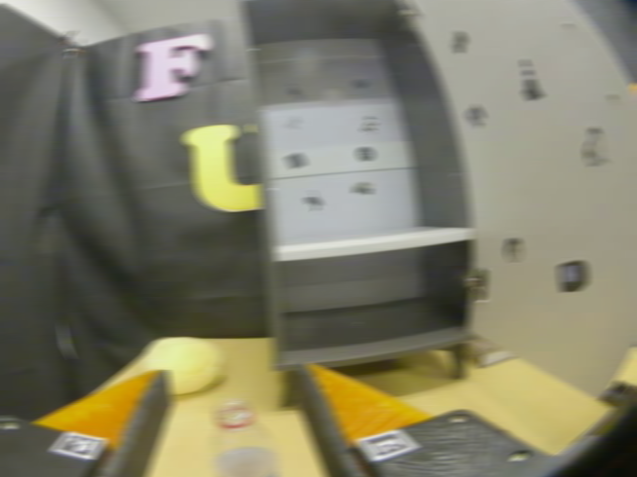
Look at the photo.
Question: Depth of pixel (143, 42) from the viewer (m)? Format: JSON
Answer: {"value_m": 0.869}

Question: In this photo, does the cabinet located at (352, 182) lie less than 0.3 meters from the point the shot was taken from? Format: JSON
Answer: {"value": false}

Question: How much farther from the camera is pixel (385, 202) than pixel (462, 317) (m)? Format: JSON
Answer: {"value_m": 0.222}

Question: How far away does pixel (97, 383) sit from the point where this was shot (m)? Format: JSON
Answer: {"value_m": 0.854}

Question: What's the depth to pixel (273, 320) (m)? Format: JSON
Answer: {"value_m": 0.497}

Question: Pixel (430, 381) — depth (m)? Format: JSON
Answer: {"value_m": 0.588}

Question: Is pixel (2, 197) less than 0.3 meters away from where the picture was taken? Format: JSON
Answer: {"value": false}

